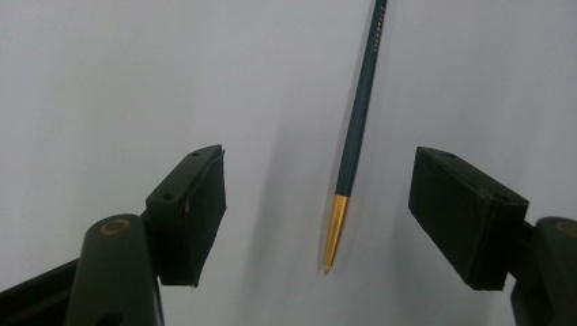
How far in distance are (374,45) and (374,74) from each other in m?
0.014

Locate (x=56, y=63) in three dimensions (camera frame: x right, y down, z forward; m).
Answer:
(-0.131, -0.057, 0.165)

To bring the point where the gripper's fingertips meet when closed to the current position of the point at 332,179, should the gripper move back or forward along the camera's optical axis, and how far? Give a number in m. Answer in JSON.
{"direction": "forward", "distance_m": 0.041}

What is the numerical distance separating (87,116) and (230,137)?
0.082 meters

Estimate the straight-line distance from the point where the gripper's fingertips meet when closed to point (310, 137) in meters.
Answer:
0.045

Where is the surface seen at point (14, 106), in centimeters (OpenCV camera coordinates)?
(-15.6, -3.2, 16.7)

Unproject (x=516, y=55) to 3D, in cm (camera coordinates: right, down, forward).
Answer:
(11.4, -5.4, 14.7)

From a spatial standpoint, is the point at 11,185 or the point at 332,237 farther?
the point at 11,185

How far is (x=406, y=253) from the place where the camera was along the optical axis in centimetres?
15.0

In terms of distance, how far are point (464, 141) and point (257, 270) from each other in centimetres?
12.5

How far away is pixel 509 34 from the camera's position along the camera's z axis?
14.7cm

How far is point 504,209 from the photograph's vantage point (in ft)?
0.223

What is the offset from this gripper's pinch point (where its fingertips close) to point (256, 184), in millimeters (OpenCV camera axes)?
(-27, 9, 44)

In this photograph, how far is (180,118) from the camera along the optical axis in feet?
0.523

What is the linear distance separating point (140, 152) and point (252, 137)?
62 millimetres

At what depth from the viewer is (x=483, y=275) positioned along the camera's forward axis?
0.073 m

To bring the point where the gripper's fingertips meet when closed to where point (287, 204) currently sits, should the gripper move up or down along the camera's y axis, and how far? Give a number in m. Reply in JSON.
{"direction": "down", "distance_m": 0.020}

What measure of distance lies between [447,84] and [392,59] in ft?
0.100

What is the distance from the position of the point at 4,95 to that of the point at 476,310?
0.921 feet

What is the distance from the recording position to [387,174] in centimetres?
15.1

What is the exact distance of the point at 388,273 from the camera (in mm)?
150

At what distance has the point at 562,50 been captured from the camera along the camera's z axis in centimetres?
14.5

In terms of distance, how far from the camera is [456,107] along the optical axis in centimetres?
14.9
